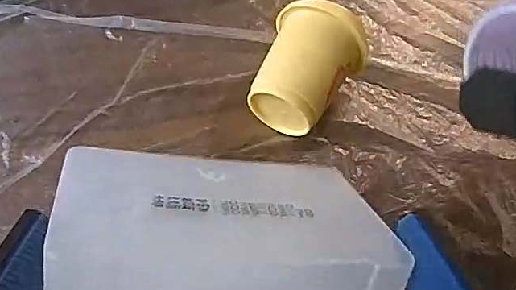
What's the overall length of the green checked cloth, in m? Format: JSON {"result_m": null}
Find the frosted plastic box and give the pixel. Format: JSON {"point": [219, 260]}
